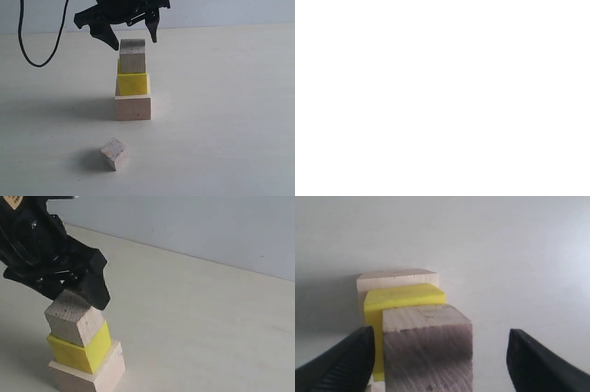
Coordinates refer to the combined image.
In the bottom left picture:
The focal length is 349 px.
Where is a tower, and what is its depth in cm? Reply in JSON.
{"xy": [85, 354], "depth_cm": 46.7}
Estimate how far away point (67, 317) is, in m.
0.43
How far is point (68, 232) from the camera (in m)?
0.87
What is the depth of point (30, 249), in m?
0.35
